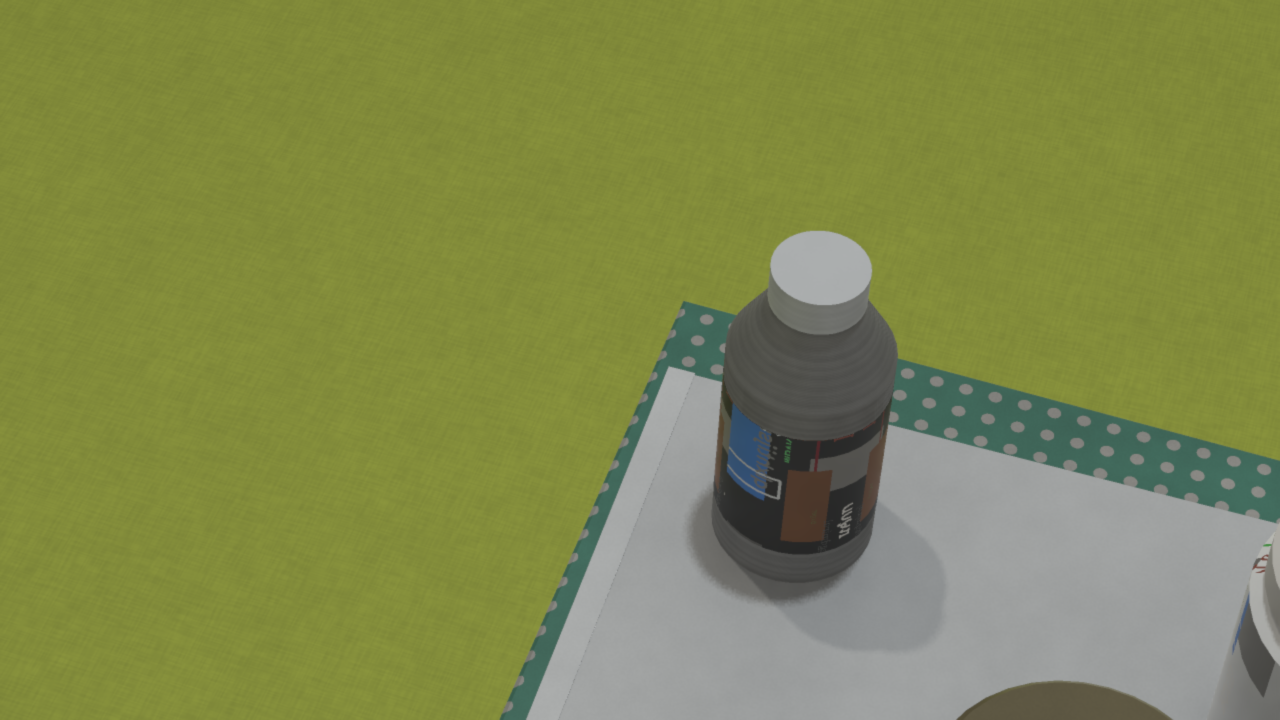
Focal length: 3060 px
Please work out how wide the bottle at pixel (804, 415) is.
Answer: approximately 2.0 inches
